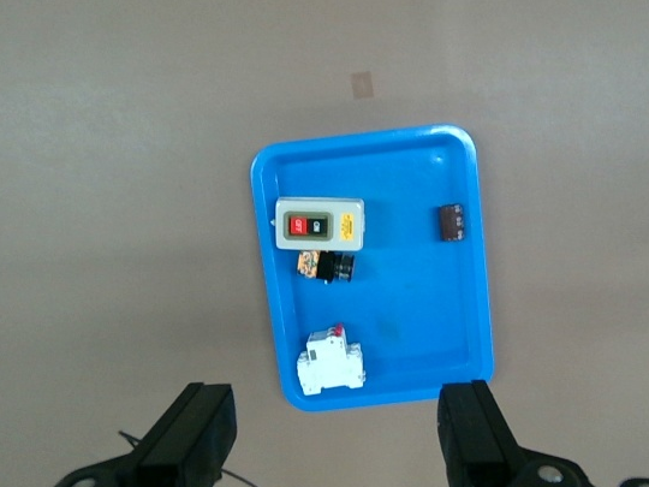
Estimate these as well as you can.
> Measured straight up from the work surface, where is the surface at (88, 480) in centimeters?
About 46.5 centimeters
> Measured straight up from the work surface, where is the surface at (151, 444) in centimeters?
About 43.9 centimeters
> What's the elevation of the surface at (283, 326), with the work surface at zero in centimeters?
About 3.0 centimeters
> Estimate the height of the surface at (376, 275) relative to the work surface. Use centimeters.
About 0.0 centimeters
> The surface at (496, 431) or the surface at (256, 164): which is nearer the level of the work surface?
The surface at (256, 164)
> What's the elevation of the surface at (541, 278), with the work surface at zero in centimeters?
About 0.0 centimeters
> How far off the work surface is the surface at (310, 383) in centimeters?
About 4.0 centimeters
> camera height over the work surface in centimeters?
About 57.3 centimeters
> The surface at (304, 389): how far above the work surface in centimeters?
About 4.0 centimeters
